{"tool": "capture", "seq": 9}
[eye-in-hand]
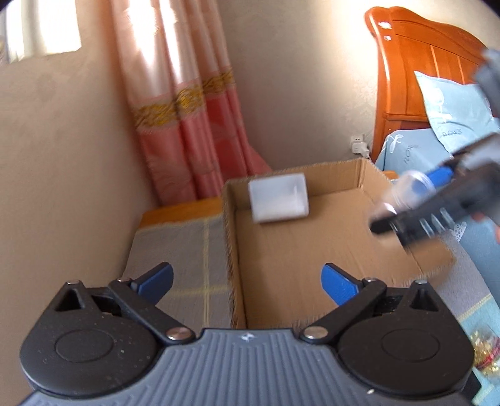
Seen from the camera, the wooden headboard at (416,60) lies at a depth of seventy centimetres.
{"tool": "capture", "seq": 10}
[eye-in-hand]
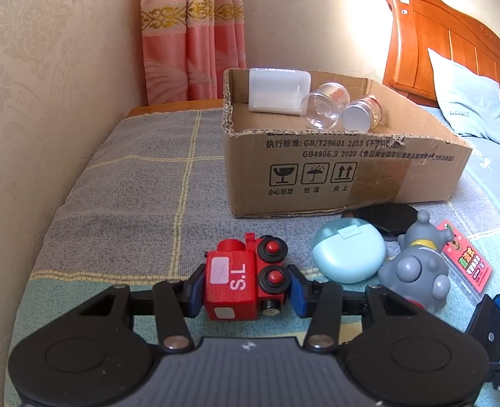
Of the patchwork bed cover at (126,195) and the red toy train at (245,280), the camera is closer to the red toy train.
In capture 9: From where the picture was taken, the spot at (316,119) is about one hundred three centimetres away.
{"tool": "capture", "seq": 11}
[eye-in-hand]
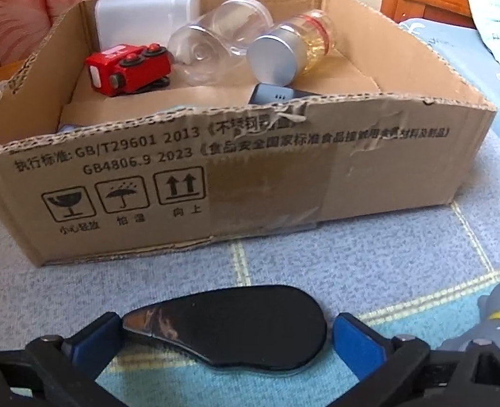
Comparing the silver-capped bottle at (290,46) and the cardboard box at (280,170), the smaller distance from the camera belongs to the cardboard box.
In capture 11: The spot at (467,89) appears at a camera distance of seventeen centimetres.
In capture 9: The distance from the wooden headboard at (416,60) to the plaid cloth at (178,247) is one hundred twenty-two centimetres.
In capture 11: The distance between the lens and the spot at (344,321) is thirteen centimetres.
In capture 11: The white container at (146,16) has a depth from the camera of twenty-five centimetres.
